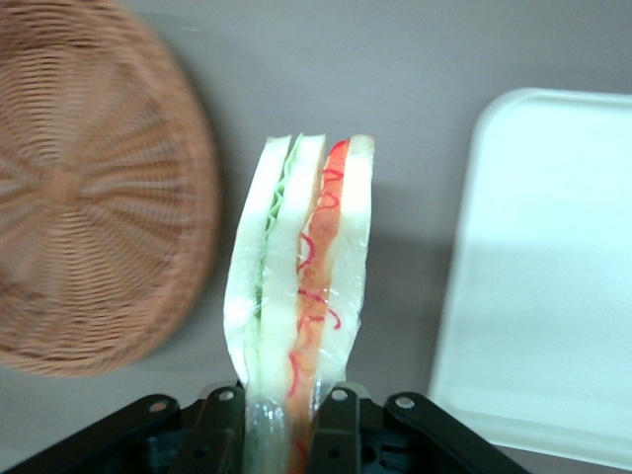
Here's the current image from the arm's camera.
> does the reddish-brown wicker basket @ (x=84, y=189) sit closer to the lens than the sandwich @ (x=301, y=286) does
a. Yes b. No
b.
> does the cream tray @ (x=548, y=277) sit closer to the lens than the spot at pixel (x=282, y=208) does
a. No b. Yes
a.
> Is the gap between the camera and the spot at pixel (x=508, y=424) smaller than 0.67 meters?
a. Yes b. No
a.
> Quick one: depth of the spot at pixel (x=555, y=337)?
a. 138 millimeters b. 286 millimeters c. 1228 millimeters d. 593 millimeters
b.
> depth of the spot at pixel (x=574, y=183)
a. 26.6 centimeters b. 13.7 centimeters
a.
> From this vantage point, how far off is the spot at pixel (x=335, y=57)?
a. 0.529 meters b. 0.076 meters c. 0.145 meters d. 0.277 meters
d.
